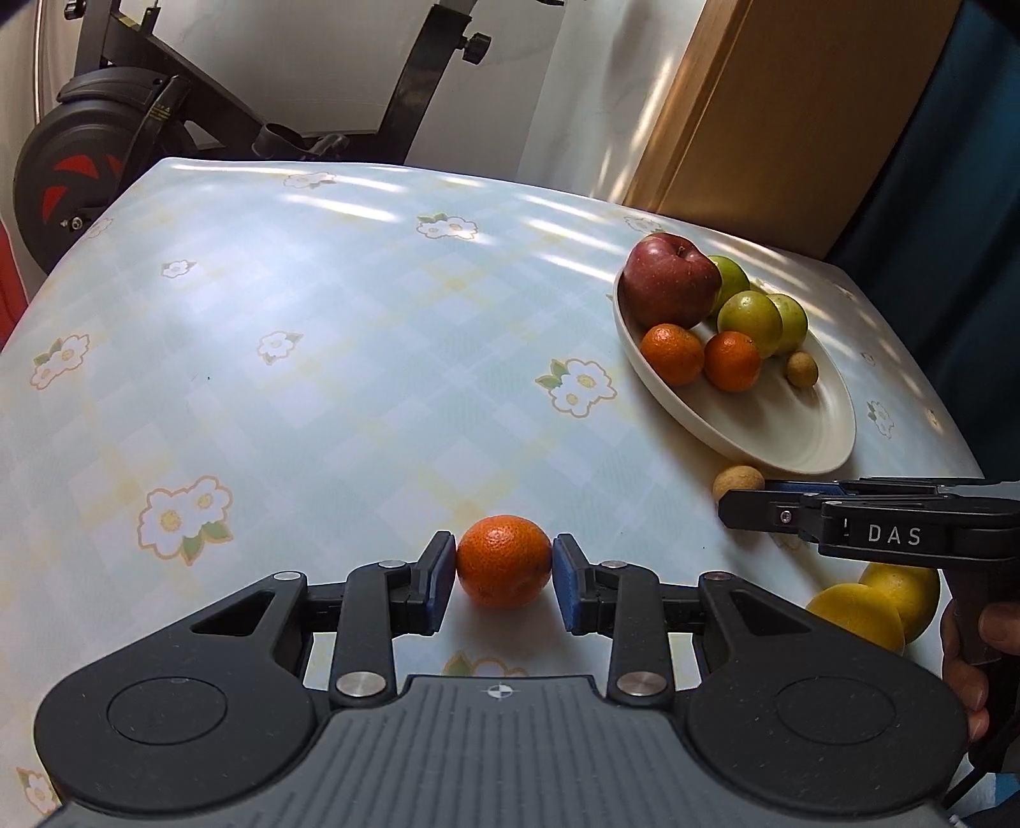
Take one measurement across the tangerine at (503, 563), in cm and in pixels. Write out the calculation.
Actual size ≈ 3.1 cm
Endpoints: (503, 514), (503, 609)
Size in the image = 609 - 514 = 95 px
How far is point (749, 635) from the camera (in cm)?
6.7
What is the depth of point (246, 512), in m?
0.17
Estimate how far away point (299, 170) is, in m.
0.35
